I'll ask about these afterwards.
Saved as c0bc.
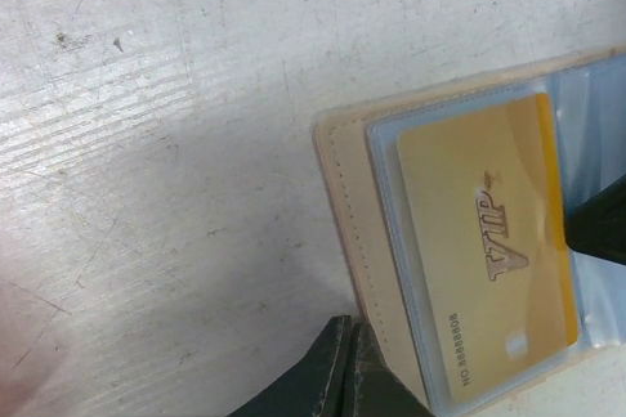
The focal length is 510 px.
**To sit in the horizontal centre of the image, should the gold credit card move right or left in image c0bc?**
Left

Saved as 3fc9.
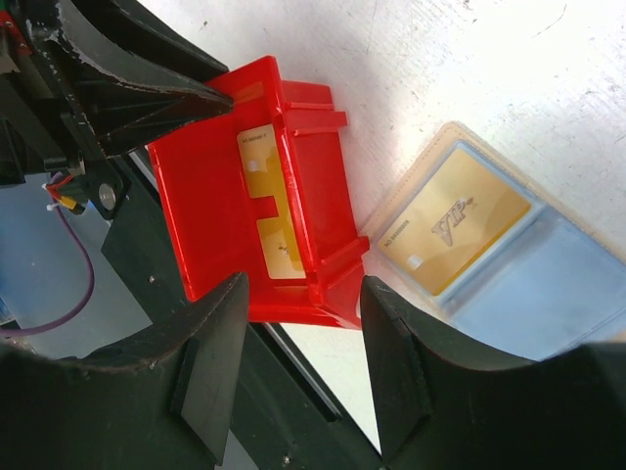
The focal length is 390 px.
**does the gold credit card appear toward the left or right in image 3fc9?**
Right

